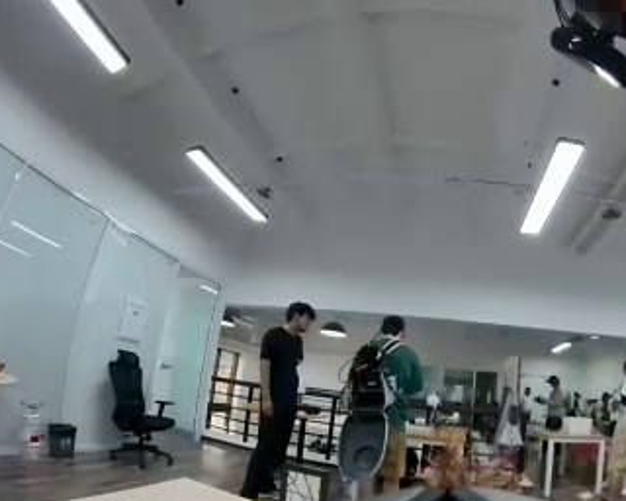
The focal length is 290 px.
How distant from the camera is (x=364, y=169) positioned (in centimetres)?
383.9

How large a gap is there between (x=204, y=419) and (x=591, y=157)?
607.0 centimetres

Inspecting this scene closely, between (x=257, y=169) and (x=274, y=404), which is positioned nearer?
(x=274, y=404)

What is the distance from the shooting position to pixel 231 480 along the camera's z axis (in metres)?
2.56

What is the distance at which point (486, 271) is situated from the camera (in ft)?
11.48

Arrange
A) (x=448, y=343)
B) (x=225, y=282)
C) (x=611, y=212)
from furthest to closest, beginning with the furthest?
1. (x=225, y=282)
2. (x=448, y=343)
3. (x=611, y=212)

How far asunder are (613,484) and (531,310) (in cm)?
235.8

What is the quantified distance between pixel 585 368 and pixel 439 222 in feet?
11.36

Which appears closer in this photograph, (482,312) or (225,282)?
(482,312)

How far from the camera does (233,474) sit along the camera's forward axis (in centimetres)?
274.6

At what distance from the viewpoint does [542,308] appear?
2.95m

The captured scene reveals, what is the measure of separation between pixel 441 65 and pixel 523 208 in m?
2.06

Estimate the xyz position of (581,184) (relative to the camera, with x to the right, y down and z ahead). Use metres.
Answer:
(2.793, -0.963, 2.445)

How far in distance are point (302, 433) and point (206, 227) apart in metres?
3.16

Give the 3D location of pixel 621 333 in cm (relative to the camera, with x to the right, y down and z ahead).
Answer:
(386.7, 83.1, 230.6)

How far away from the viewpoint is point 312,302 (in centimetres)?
434.4

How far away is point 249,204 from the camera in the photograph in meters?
3.49

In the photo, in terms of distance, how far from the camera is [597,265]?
2859 millimetres

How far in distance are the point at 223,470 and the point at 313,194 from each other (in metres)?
3.69

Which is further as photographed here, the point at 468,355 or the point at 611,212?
the point at 468,355

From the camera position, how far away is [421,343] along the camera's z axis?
4.55m

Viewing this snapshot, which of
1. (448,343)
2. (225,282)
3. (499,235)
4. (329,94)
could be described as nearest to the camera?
(329,94)

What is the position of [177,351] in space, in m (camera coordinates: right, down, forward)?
(-1.970, 1.279, 4.181)
